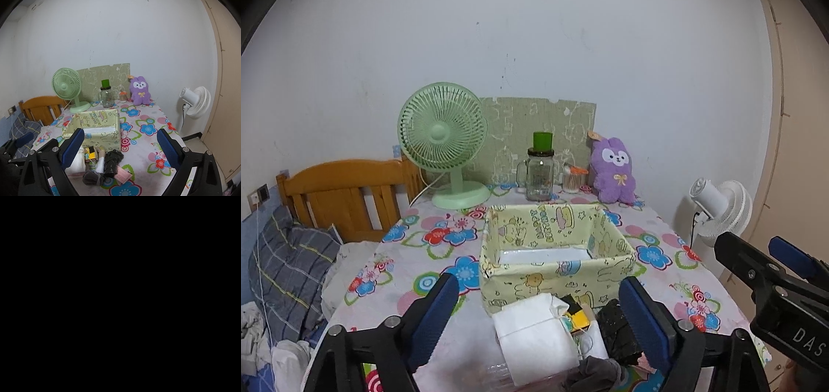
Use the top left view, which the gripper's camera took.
From where the camera sits, does the purple plush bunny at (140,90) lie nearer than the yellow-green fabric basket at (97,134)?
[1] No
[2] Yes
1

Could you tell me how far apart the spot at pixel (166,80) and the yellow-green fabric basket at (97,134) really are?
[1] 71 centimetres
[2] 123 centimetres
[3] 41 centimetres
[4] 213 centimetres
1

Which is nearer to the camera, would you say: the white fan at (193,102) or the folded white cloth at (76,164)?
[1] the folded white cloth
[2] the white fan
1

Who's closer to the camera, the spot at pixel (101,153) or the spot at pixel (166,80)?
[1] the spot at pixel (166,80)
[2] the spot at pixel (101,153)
2

does the spot at pixel (57,127) sit further than 100 centimetres away from the lens
[1] No
[2] Yes
1

I need to know which of the spot at pixel (88,57) and the spot at pixel (67,117) is farther from the camera.
[1] the spot at pixel (67,117)
[2] the spot at pixel (88,57)
2

What's the distance to the spot at pixel (109,90) from the camera position?
[1] 35 centimetres
[2] 63 centimetres
[3] 20 centimetres
2

